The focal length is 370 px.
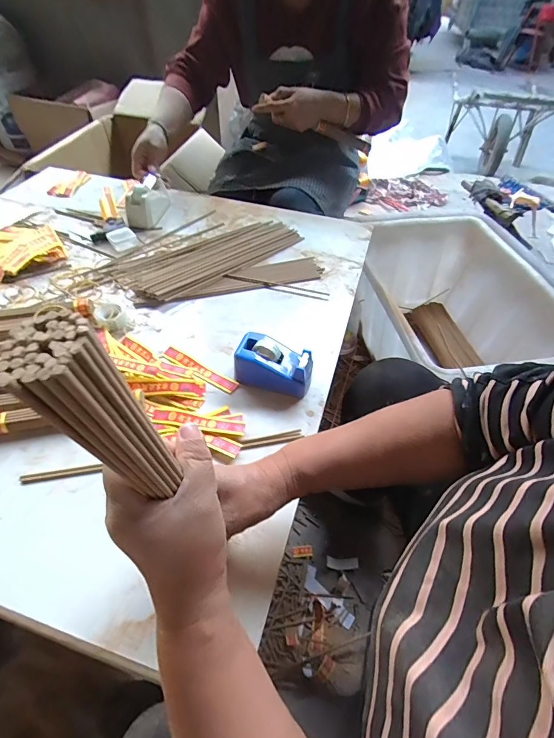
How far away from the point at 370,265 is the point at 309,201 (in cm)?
34.4

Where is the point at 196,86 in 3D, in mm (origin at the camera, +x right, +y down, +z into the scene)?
(-204, -717, 950)

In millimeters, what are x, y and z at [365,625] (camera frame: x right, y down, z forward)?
(163, 475, 694)

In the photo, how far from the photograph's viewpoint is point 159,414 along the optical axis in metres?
0.464

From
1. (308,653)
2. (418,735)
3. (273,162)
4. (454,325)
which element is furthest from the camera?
(454,325)

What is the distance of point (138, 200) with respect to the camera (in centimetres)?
72.4

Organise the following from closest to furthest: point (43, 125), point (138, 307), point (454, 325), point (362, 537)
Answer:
point (138, 307) < point (362, 537) < point (454, 325) < point (43, 125)

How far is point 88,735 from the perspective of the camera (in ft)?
1.767

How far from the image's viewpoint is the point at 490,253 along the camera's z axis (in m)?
1.017

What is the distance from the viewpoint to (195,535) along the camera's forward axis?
0.690 ft

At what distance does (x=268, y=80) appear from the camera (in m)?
0.920

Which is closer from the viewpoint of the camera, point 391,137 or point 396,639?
point 396,639

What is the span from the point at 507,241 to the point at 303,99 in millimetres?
638

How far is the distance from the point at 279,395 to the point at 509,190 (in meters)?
1.370

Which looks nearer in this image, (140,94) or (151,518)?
(151,518)

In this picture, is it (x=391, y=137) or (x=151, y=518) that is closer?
(x=151, y=518)

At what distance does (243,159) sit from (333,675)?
3.645 feet

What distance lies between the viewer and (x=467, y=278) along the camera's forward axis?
1073 mm

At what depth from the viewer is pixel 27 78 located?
176.2cm

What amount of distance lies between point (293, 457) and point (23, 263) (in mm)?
581

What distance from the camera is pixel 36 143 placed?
5.833 feet

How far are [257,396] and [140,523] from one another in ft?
0.987

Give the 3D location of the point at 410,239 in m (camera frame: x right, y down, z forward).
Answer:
(0.375, -0.363, 1.052)
